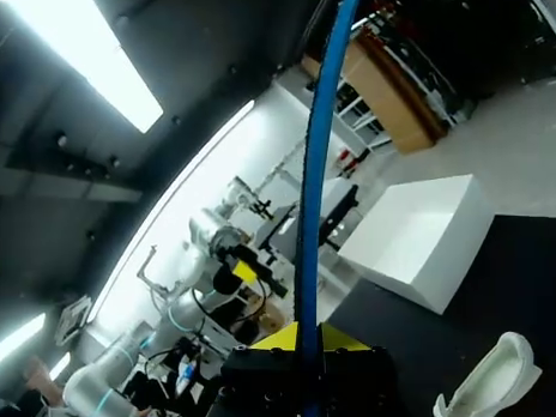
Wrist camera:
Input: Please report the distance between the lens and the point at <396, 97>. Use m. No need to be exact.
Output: 2.83 metres.
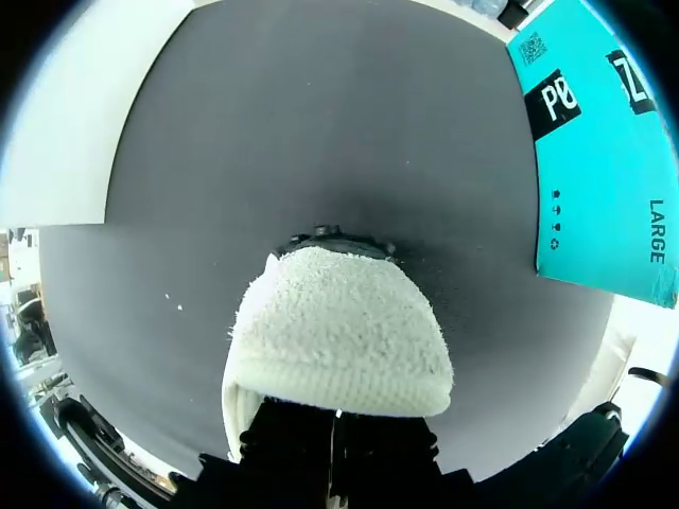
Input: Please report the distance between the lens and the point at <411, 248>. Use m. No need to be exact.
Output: 0.14 metres.
